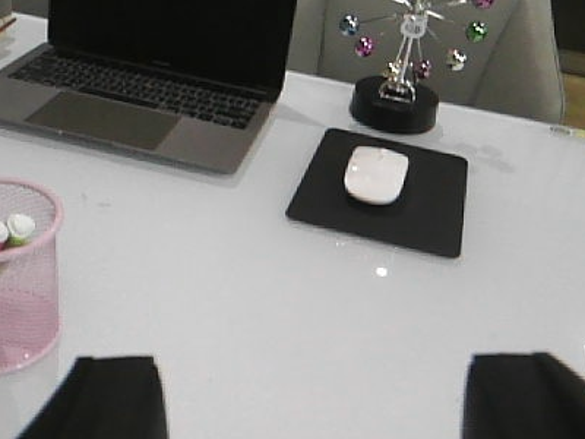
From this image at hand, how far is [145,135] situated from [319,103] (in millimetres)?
243

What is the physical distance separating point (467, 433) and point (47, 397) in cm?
39.8

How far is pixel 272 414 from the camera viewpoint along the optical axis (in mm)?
469

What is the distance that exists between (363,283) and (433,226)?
0.120 m

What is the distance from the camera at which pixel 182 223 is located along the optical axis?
63.1 cm

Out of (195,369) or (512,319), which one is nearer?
(195,369)

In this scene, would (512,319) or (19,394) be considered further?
(512,319)

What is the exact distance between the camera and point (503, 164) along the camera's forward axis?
81.0 centimetres

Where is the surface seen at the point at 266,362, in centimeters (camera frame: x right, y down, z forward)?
(-1.8, 10.0, 50.7)

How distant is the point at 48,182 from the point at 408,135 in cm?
40.8

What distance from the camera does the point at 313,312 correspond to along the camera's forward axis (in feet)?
1.830

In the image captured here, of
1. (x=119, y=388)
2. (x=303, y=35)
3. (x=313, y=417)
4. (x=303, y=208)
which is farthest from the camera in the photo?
(x=303, y=35)

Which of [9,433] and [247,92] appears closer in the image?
[9,433]

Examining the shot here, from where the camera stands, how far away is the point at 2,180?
0.476 m

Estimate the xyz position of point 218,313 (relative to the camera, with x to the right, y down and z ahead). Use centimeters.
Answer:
(-5.5, 7.1, 54.2)

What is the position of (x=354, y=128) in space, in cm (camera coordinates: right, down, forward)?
(7.3, -10.7, 83.8)

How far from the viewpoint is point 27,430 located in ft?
0.308

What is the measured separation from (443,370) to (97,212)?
31.9 centimetres

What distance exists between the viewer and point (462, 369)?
52.8 cm

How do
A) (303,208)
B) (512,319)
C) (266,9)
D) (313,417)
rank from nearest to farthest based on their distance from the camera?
(313,417) < (512,319) < (303,208) < (266,9)

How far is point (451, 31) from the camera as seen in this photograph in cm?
105.6

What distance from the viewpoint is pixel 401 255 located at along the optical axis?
63.6cm

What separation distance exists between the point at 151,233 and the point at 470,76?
618 millimetres
